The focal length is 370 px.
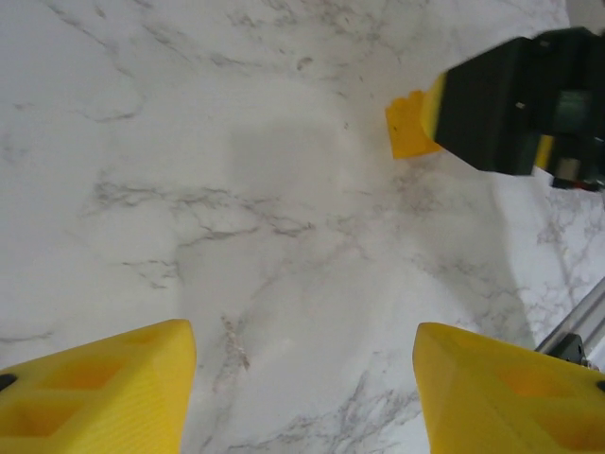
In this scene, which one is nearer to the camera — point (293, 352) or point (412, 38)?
point (293, 352)

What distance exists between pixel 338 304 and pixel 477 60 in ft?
0.527

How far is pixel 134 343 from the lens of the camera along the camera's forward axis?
0.256 ft

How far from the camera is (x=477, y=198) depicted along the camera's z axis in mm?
334

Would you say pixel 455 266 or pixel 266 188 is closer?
pixel 266 188

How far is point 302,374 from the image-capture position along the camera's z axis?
0.229 metres

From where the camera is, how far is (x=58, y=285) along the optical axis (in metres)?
0.164

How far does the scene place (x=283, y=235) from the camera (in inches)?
8.91

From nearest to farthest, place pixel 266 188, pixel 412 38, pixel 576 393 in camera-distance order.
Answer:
pixel 576 393 → pixel 266 188 → pixel 412 38

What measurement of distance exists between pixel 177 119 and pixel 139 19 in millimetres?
53

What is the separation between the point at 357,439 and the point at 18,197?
24.3cm

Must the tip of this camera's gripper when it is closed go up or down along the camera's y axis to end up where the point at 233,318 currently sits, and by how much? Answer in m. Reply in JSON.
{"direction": "down", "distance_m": 0.022}

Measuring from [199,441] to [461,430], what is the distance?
16.9cm

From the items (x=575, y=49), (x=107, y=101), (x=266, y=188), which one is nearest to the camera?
(x=575, y=49)

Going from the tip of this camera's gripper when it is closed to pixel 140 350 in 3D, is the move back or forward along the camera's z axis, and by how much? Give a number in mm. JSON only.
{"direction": "back", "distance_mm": 21}

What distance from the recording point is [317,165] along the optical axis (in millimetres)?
242

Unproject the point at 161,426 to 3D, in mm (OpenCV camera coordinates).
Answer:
(-29, 41, 75)

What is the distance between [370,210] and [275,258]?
83 mm

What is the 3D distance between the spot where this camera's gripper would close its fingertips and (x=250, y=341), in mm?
126

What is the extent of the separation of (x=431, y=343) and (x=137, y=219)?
15.2 centimetres

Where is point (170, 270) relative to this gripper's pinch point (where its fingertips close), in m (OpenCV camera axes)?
(-0.068, -0.006, 0.095)

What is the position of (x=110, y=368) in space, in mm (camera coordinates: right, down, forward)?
(-37, 28, 71)

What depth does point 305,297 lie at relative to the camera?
9.18 inches

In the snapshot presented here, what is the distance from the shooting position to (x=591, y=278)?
1.489 ft

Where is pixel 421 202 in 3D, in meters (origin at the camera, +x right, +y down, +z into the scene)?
(0.095, -0.018, 0.293)

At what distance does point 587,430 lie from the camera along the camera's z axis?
0.058m

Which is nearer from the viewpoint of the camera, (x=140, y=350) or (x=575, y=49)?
(x=140, y=350)
